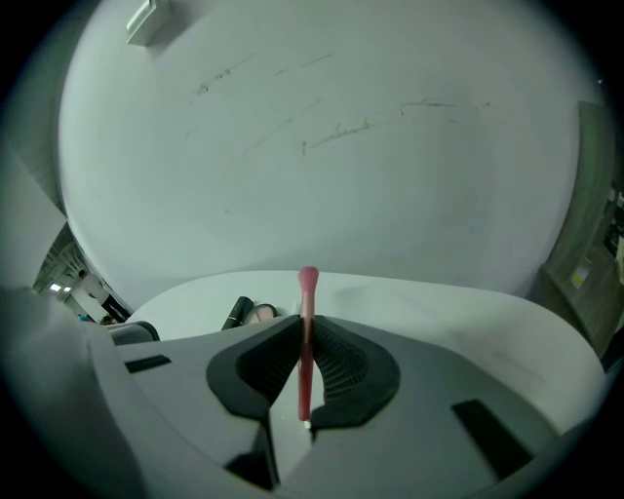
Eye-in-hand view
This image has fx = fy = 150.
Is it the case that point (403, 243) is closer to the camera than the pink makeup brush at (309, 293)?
No.
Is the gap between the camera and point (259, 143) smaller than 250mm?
Yes.
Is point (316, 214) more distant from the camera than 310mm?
No.
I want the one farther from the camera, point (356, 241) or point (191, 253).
Point (191, 253).
